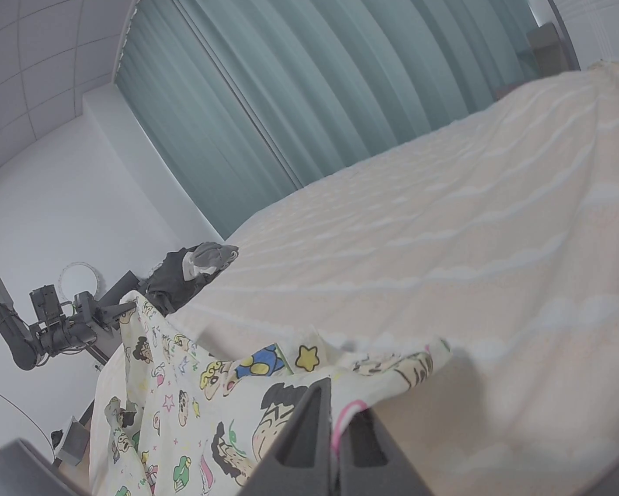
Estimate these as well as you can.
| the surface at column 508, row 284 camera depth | 13 cm |
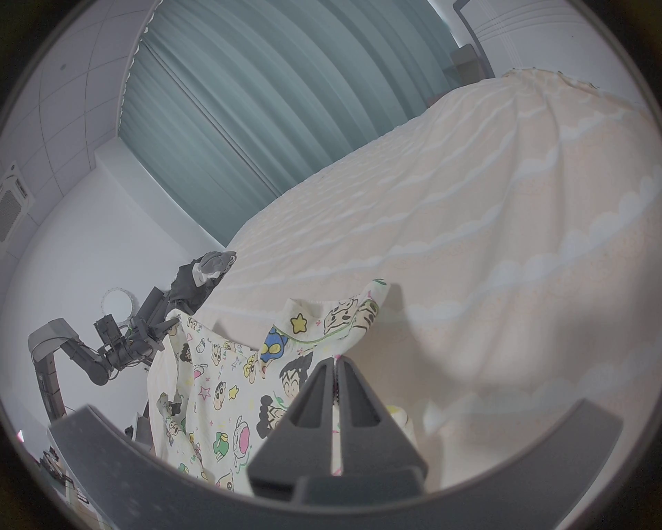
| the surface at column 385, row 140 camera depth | 61 cm |
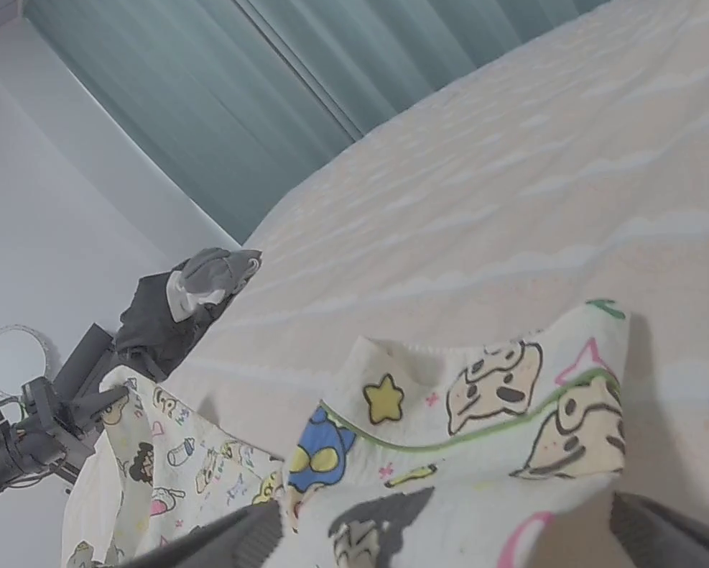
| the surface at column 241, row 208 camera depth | 247 cm |
